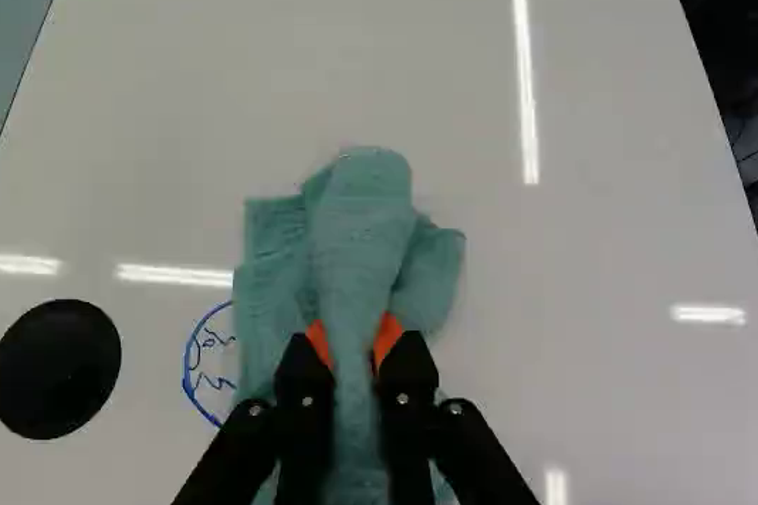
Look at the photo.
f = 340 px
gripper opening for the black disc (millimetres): 90
